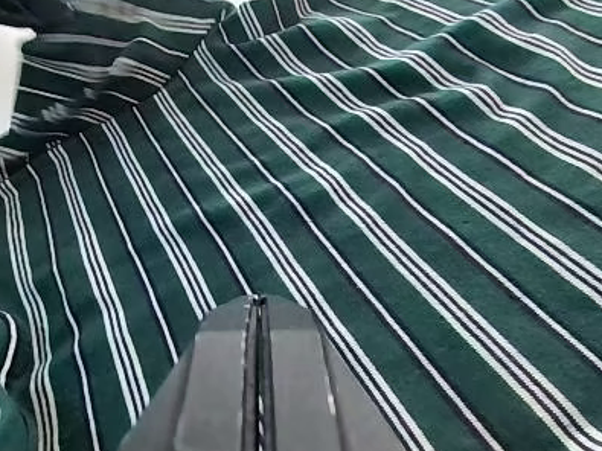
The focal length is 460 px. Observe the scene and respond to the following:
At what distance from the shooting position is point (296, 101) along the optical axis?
0.28m

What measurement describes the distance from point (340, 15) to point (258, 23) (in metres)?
0.06

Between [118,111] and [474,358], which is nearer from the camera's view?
[474,358]

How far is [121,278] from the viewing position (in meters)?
0.21

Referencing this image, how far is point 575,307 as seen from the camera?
154 mm

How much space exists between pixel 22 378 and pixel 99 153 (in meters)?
0.16

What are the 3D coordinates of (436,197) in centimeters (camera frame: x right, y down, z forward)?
(5.5, -1.1, 20.3)

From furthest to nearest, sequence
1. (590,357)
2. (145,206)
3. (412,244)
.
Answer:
(145,206) → (412,244) → (590,357)

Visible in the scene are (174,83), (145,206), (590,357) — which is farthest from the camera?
(174,83)

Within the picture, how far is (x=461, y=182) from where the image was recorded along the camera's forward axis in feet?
0.68

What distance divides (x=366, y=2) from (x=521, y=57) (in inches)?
4.67

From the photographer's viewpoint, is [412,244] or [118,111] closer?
[412,244]

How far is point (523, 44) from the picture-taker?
0.853 feet

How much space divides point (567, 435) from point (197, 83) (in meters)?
0.28

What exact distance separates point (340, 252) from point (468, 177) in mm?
61

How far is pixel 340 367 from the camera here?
7.0cm

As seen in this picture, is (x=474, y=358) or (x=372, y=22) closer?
(x=474, y=358)

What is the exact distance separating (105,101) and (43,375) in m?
0.20

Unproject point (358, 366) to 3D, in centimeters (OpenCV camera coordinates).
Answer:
(2.0, 4.8, 15.6)

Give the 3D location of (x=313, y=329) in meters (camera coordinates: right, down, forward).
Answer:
(0.002, 0.018, 0.078)

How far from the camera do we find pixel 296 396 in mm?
63

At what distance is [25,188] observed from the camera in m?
0.29

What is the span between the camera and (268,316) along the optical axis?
8.2cm
